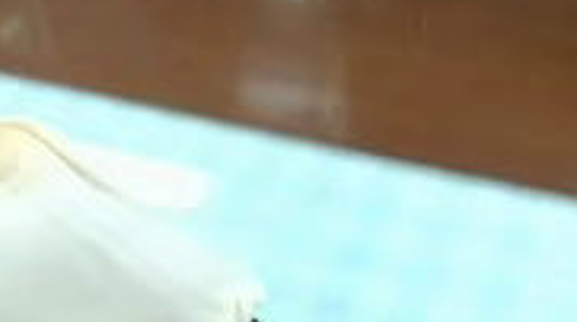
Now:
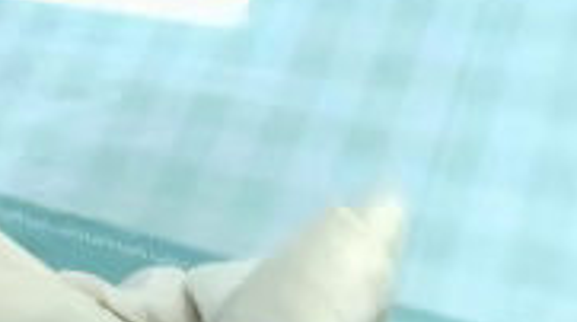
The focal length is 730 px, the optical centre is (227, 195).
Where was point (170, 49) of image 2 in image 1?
[174, 207]
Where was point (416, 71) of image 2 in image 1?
[378, 248]
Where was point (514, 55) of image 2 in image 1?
[456, 245]
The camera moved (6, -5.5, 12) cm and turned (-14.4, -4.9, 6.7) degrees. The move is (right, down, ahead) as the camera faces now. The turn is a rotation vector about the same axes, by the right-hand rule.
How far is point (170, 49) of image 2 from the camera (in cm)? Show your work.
In image 1: (174, 207)
Lens distortion: small
With the camera's turn undone = (174, 207) rotated by (14.4, 4.9, -6.7) degrees = (227, 23)
Parallax in x = 227 - 170 = 57 px
Pixels from centre = 227 - 227 = 0 px
Depth = (focal length · move right - pixels from centre · move ahead) / parallax = (730 · 6 - 0 · 12) / 57 = (4380 - 0) / 57 = 4380 / 57 = 76.8 cm
